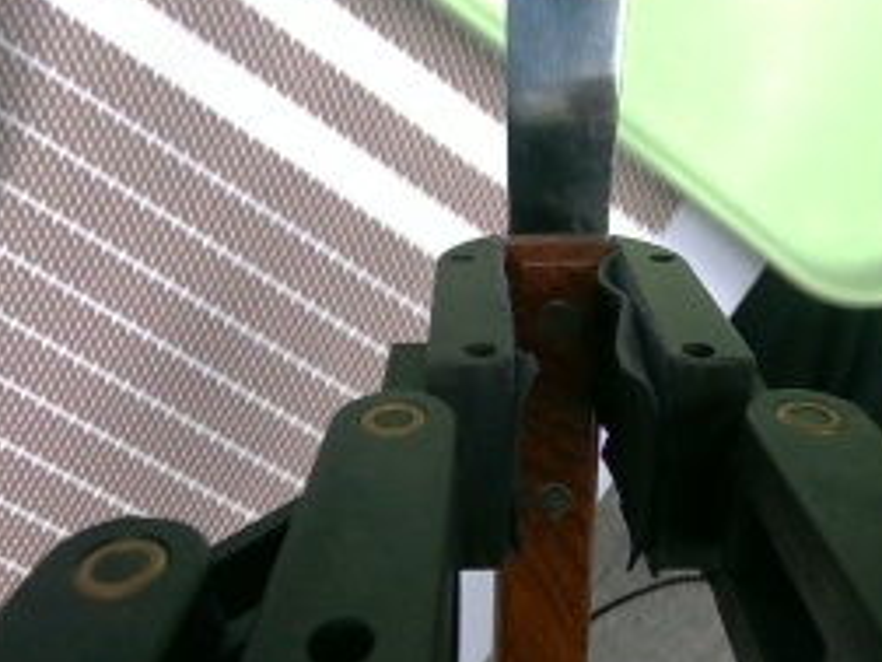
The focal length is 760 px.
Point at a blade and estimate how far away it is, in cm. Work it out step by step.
Pixel: (579, 103)
Edges: (509, 77), (617, 77)
Span in pixels = 617 − 509 = 108 px
Physical span ≈ 1.4 cm
Distance from the camera = focal length × physical span ÷ span in pixels = 760 × 1.4 ÷ 108 = 9.9 cm
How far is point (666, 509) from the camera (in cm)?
8.5
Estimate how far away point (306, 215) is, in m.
0.172
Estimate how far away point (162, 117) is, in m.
0.163
